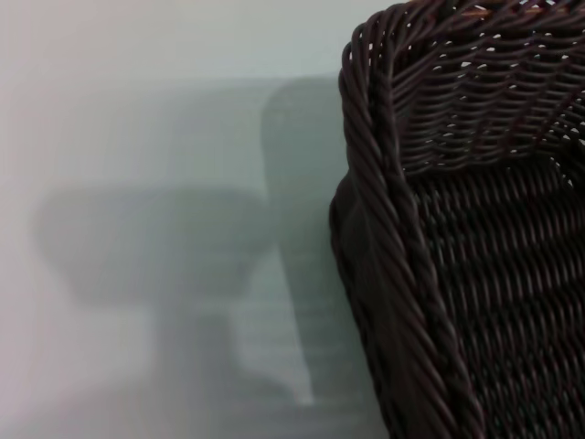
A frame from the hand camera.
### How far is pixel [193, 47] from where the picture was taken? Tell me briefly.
0.326 metres, roughly.

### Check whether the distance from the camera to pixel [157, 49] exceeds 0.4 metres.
no

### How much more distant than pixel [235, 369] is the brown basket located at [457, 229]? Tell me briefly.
0.055 metres behind.

